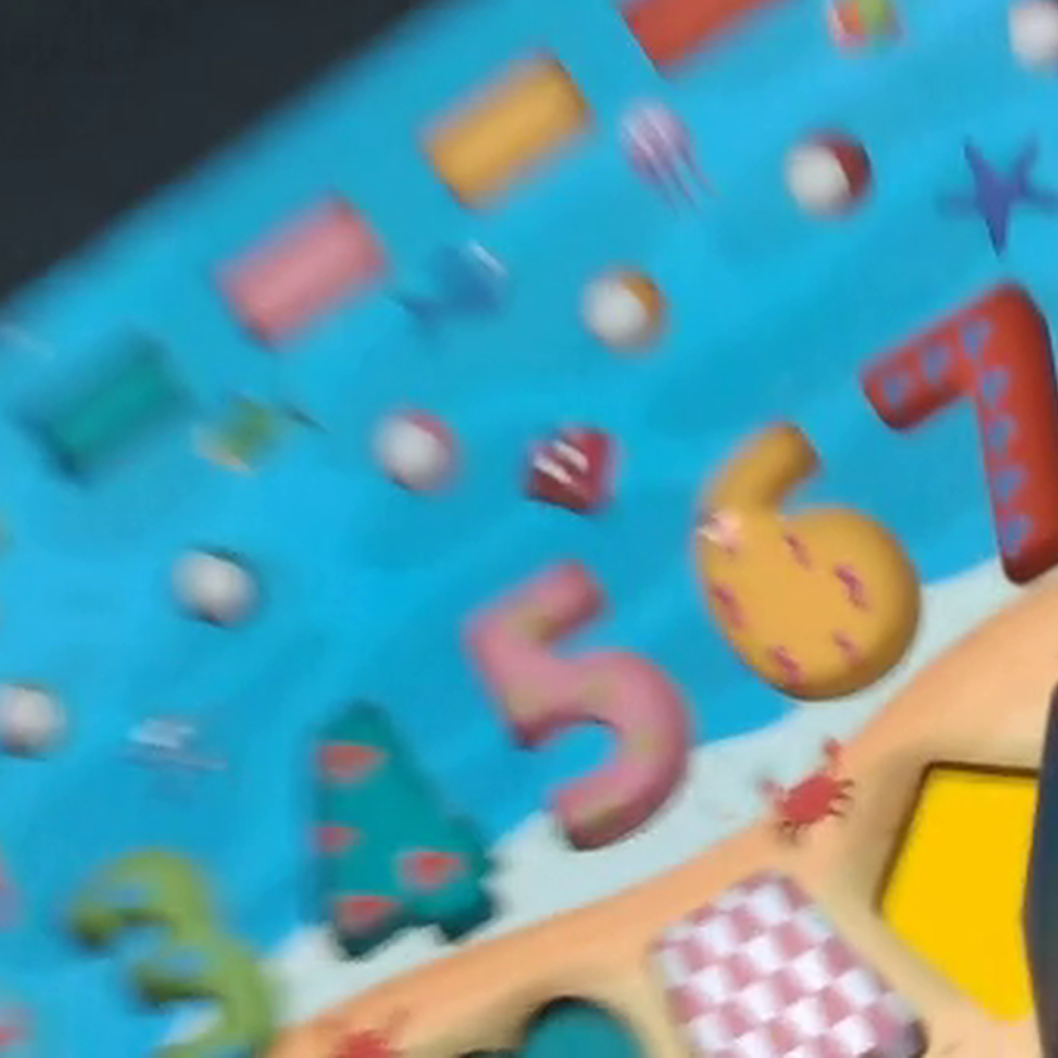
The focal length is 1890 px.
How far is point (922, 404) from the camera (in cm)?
29.0
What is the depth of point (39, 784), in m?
0.316
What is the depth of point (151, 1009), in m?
0.308
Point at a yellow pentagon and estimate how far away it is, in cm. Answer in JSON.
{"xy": [965, 869], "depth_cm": 28.3}
